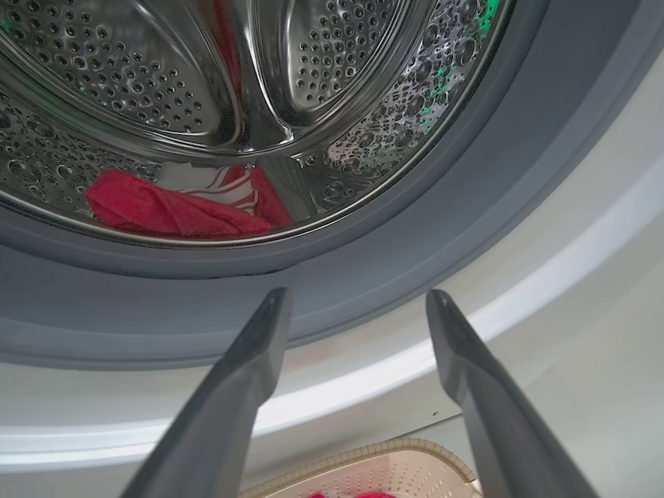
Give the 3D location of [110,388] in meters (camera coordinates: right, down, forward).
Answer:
(-0.116, 0.073, 0.190)

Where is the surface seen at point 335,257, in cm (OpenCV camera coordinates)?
(0.2, 0.5, 20.2)

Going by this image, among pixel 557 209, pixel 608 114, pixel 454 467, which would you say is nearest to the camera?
pixel 608 114

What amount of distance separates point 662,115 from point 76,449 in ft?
1.12

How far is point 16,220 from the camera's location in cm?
17.0

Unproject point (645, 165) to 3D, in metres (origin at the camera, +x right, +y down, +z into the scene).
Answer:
(0.168, -0.045, 0.166)

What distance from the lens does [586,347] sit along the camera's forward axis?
49.6 centimetres

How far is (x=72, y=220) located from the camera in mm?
188

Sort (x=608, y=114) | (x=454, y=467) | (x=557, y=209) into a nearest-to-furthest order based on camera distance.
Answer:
1. (x=608, y=114)
2. (x=557, y=209)
3. (x=454, y=467)

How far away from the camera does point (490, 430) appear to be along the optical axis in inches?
2.47

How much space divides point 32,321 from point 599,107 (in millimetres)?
242

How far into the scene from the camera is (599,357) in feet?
1.60

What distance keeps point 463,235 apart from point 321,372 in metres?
0.14

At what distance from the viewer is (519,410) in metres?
0.06

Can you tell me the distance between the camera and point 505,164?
0.16 m

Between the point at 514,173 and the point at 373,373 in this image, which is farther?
the point at 373,373

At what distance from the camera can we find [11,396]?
17.0 centimetres

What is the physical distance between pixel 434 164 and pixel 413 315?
9.9 centimetres

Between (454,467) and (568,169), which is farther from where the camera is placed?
(454,467)

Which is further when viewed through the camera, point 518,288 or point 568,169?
point 518,288

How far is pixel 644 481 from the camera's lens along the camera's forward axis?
1.269 ft

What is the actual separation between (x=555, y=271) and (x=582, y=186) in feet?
0.21

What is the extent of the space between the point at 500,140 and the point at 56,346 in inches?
8.64
